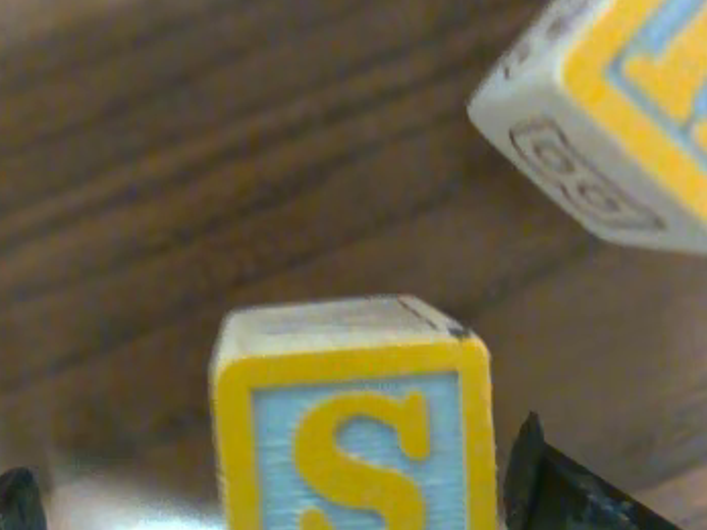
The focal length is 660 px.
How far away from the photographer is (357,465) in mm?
71

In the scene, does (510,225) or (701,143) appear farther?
(510,225)

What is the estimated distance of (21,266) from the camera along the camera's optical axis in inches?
3.68

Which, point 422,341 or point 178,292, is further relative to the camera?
point 178,292

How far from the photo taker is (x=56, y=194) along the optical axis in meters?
0.09

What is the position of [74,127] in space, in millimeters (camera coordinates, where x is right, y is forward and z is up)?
(-41, 93, 20)

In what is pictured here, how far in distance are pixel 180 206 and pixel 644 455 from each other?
0.08 m

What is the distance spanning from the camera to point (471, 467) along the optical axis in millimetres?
73

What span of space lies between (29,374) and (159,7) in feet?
0.19

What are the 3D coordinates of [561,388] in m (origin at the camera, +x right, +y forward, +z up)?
(0.032, 0.107, -0.019)

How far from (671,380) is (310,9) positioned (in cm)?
7.9

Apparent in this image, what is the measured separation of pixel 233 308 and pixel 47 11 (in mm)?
51

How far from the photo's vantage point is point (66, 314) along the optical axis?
0.10m

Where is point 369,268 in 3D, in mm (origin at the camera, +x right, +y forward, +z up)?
(2, 101, 0)

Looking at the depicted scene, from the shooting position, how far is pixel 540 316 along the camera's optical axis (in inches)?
4.16

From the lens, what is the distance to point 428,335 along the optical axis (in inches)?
2.88

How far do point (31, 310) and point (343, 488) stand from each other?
0.06 metres

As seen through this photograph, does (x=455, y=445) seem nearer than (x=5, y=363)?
Yes

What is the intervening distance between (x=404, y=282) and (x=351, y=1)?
4.2 centimetres

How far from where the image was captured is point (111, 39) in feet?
0.30

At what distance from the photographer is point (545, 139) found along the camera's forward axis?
86 mm
